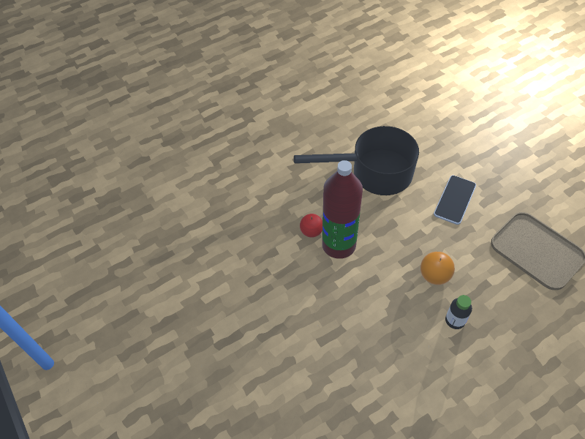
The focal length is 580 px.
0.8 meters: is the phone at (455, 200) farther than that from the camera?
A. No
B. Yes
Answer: B
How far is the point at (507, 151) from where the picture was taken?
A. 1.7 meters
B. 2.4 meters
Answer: A
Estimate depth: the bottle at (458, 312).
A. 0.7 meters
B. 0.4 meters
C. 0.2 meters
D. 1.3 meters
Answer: D
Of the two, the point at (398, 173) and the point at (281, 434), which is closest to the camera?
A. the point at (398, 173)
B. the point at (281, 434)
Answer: B
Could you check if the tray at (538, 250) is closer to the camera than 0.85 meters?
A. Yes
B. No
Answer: B
